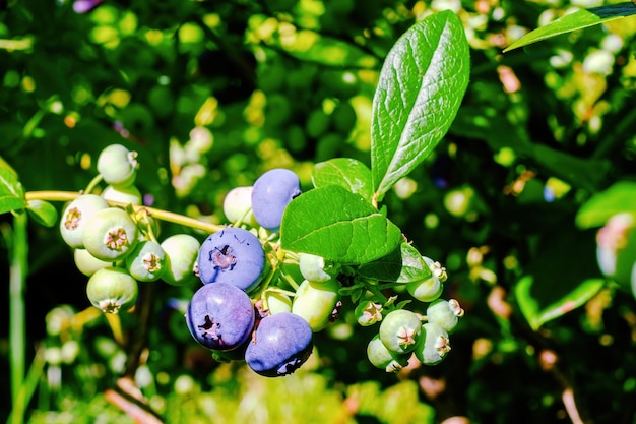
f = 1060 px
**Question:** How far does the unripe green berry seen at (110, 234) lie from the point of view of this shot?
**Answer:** Somewhere near 23.2 cm.

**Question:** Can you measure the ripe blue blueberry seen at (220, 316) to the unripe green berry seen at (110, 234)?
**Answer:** ~3.3 cm

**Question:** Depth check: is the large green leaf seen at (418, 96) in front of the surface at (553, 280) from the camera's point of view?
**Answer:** Yes.

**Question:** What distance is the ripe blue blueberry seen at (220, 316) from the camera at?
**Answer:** Its depth is about 21.9 cm.

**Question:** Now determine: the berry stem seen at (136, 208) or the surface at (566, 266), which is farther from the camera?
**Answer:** It would be the surface at (566, 266).

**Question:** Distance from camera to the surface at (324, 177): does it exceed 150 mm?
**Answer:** Yes.

